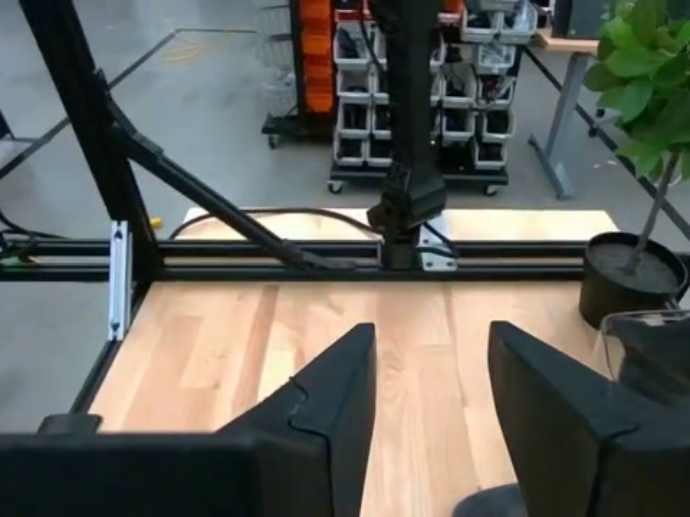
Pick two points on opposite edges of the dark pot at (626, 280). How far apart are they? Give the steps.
Real size ≈ 12.7 cm
Edges: (582, 285), (677, 257)
Size in pixels = √((677 - 582)² + (285 - 257)²) = 99 px
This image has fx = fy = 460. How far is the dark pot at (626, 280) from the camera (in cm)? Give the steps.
Distance from the camera = focal length × real size / size in pixels = 460 × 12.7 / 99 = 59.0 cm
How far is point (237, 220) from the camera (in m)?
0.622
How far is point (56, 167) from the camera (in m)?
2.750
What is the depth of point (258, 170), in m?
2.605
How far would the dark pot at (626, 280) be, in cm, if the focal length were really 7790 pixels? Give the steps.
Distance from the camera = focal length × real size / size in pixels = 7790 × 12.7 / 99 = 999.3 cm
